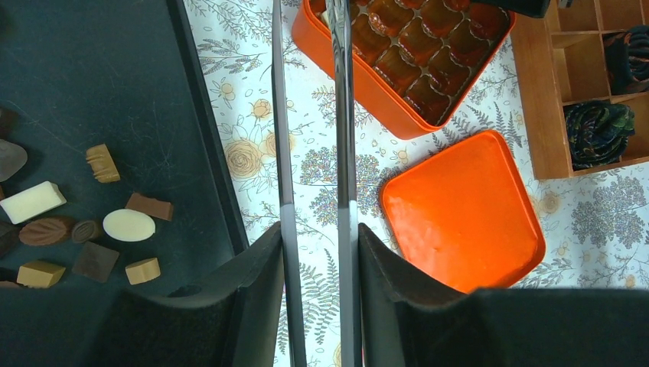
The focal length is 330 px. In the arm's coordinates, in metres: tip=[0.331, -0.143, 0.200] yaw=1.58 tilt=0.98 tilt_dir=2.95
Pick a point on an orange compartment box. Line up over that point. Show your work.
Orange compartment box: at (426, 42)
Spot straight below the gripper: (321, 228)
Error right in the picture ≈ 0.156 m
Error up in the picture ≈ 0.187 m
Picture right, in the arm's axes = (cos(yaw), sin(yaw)) = (cos(1.58), sin(1.58)) = (-0.009, 1.000)
Picture up, in the arm's axes = (-sin(yaw), cos(yaw)) = (-1.000, -0.009)
Move = error right × picture right + error up × picture up = 0.156 × (-0.009, 1.000) + 0.187 × (-1.000, -0.009) = (-0.188, 0.154) m
Target = tip + move = (0.331, -0.143) + (-0.188, 0.154) = (0.143, 0.011) m
Length of the move = √((-0.188)² + 0.154²) = 0.243 m
Lined up before moving (within 0.02 m)? 0.243 ≥ 0.02, so no
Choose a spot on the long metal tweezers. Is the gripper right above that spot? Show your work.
Long metal tweezers: at (285, 175)
Spot straight below the gripper: (321, 228)
Error right in the picture ≈ -0.020 m
Error up in the picture ≈ 0.022 m
Picture right, in the arm's axes = (cos(yaw), sin(yaw)) = (cos(1.58), sin(1.58)) = (-0.009, 1.000)
Picture up, in the arm's axes = (-sin(yaw), cos(yaw)) = (-1.000, -0.009)
Move = error right × picture right + error up × picture up = -0.020 × (-0.009, 1.000) + 0.022 × (-1.000, -0.009) = (-0.022, -0.020) m
Target = tip + move = (0.331, -0.143) + (-0.022, -0.020) = (0.309, -0.163) m
Length of the move = √((-0.022)² + (-0.020)²) = 0.030 m
Lined up (within 0.02 m)? 0.030 ≥ 0.02, so no
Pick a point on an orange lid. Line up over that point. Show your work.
Orange lid: at (458, 209)
Spot straight below the gripper: (321, 228)
Error right in the picture ≈ 0.224 m
Error up in the picture ≈ 0.012 m
Picture right, in the arm's axes = (cos(yaw), sin(yaw)) = (cos(1.58), sin(1.58)) = (-0.009, 1.000)
Picture up, in the arm's axes = (-sin(yaw), cos(yaw)) = (-1.000, -0.009)
Move = error right × picture right + error up × picture up = 0.224 × (-0.009, 1.000) + 0.012 × (-1.000, -0.009) = (-0.014, 0.224) m
Target = tip + move = (0.331, -0.143) + (-0.014, 0.224) = (0.317, 0.081) m
Length of the move = √((-0.014)² + 0.224²) = 0.224 m
Lined up before moving (within 0.02 m)? 0.224 ≥ 0.02, so no
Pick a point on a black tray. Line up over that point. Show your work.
Black tray: at (102, 83)
Spot straight below the gripper: (321, 228)
Error right in the picture ≈ -0.153 m
Error up in the picture ≈ 0.123 m
Picture right, in the arm's axes = (cos(yaw), sin(yaw)) = (cos(1.58), sin(1.58)) = (-0.009, 1.000)
Picture up, in the arm's axes = (-sin(yaw), cos(yaw)) = (-1.000, -0.009)
Move = error right × picture right + error up × picture up = -0.153 × (-0.009, 1.000) + 0.123 × (-1.000, -0.009) = (-0.122, -0.154) m
Target = tip + move = (0.331, -0.143) + (-0.122, -0.154) = (0.209, -0.297) m
Length of the move = √((-0.122)² + (-0.154)²) = 0.196 m
Lined up before moving (within 0.02 m)? 0.196 ≥ 0.02, so no
